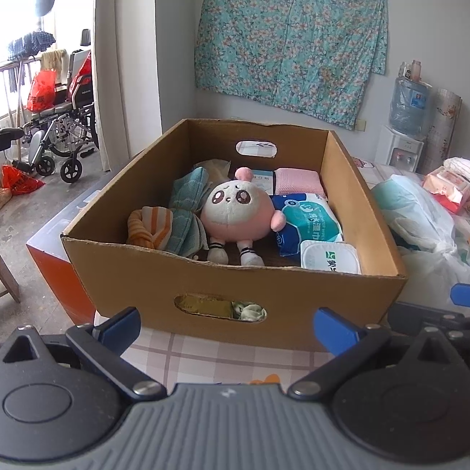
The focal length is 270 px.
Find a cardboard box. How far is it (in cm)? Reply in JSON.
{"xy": [235, 285], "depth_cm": 19.7}
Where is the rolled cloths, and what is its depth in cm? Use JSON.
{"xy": [167, 225], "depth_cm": 30.4}
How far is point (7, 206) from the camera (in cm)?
134.5
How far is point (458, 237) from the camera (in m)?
0.26
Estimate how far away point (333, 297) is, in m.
0.19
